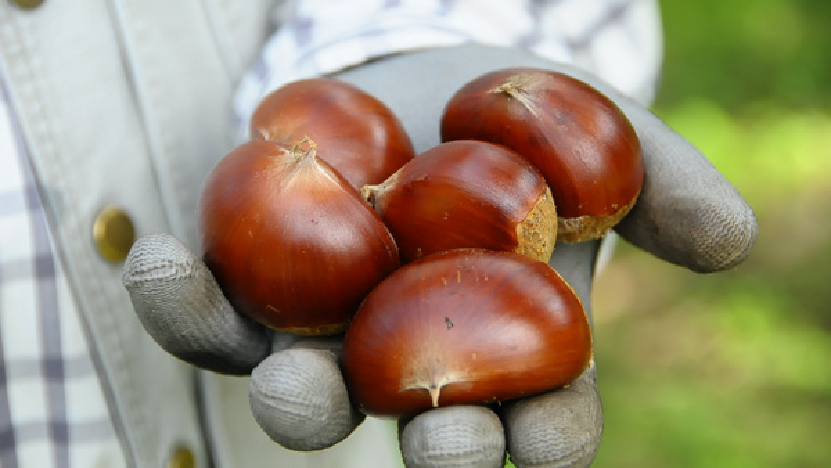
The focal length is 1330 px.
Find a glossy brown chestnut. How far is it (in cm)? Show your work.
Location: (463, 333)
Endpoints: (344, 355), (585, 313)
Size in the image = sqrt((585 - 344)^2 + (355 - 313)^2) = 245 px
Real size: about 4.9 cm
Depth = focal length * real size / size in the image = 1330 * 4.9 / 245 = 26.6 cm
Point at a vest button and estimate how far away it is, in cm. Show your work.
Location: (114, 234)
Endpoints: (110, 207), (117, 262)
Size in the image = sqrt((117 - 110)^2 + (262 - 207)^2) = 55 px
Real size: about 1.3 cm
Depth = focal length * real size / size in the image = 1330 * 1.3 / 55 = 31.4 cm
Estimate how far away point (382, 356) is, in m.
0.27
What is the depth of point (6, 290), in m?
0.29
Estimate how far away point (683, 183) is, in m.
0.31
